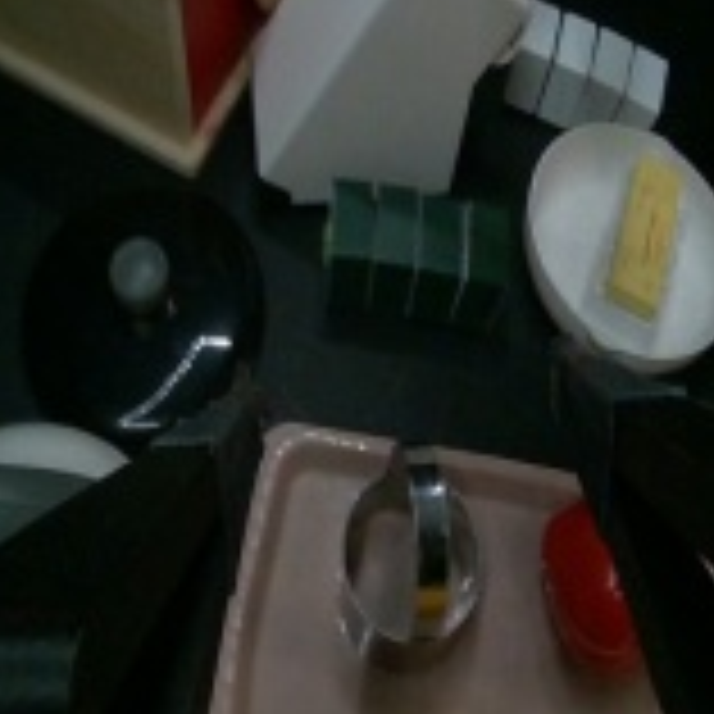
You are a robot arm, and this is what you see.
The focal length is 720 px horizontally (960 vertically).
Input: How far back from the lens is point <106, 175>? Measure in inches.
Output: Somewhere near 15.3 inches.
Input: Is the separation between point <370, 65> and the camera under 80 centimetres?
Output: yes
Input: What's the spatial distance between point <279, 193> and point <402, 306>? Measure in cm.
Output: I get 8.7 centimetres.
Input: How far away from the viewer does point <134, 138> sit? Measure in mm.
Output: Point <134, 138> sits about 391 millimetres away.
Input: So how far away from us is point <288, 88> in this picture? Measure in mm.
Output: I'd say 364 millimetres.
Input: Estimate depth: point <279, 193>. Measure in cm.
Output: The camera is 39.3 centimetres from point <279, 193>.
